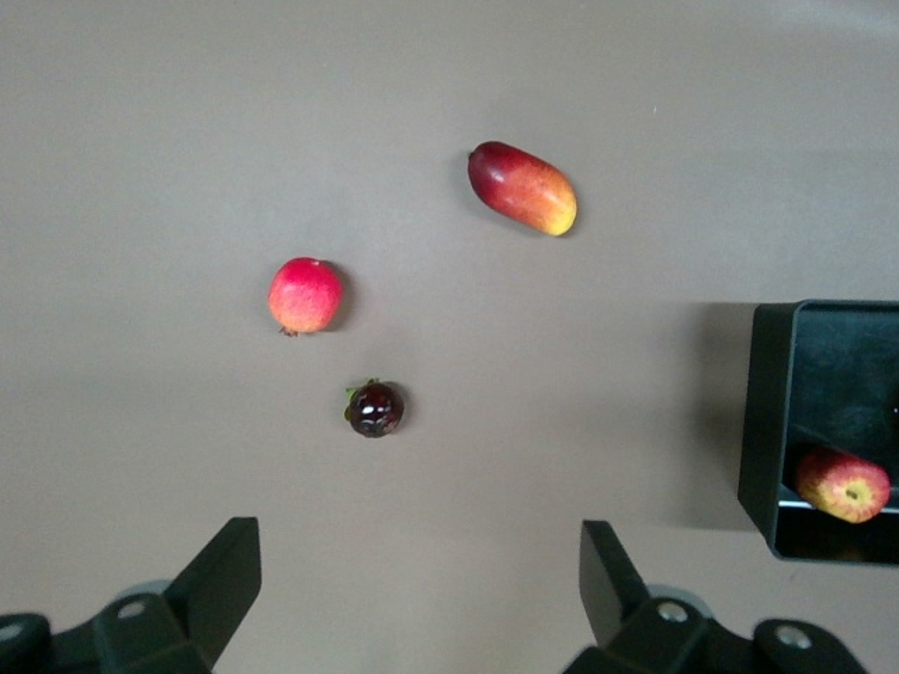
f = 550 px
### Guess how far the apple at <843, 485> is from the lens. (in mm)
about 512 mm

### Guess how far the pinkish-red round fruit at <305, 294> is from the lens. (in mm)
about 551 mm

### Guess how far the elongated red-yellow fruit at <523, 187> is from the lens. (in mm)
about 524 mm

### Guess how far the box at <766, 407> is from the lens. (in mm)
about 526 mm

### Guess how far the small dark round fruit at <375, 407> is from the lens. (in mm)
about 580 mm

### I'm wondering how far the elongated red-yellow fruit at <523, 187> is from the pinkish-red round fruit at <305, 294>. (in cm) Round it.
about 24 cm

